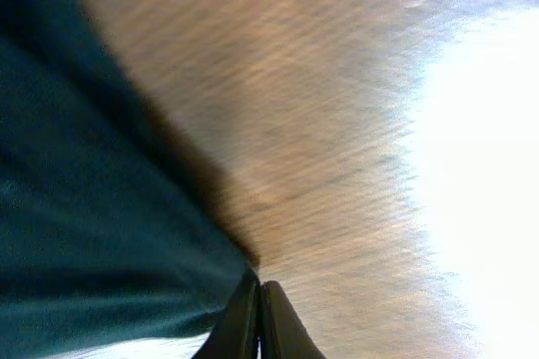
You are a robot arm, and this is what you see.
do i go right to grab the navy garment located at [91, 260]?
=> No
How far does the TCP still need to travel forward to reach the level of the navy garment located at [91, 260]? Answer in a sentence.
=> The forward distance from the fingertips along the tool axis to the navy garment located at [91, 260] is 1.1 centimetres.
